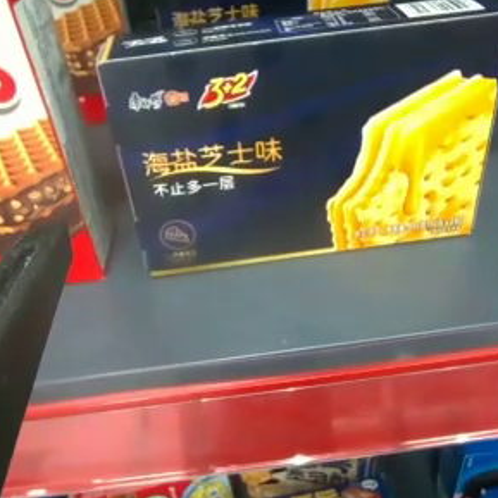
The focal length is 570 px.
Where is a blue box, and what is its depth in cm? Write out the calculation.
Position in the image: (304, 142)
Edges: (119, 160), (496, 109)
Span in the image = sqrt((496 - 119)**2 + (160 - 109)**2) = 380 px
Actual span ~ 14.9 cm
Depth = focal length * actual span / span in the image = 570 * 14.9 / 380 = 22.4 cm
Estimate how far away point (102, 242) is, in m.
0.26
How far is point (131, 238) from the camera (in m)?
0.28
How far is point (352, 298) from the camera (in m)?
0.23
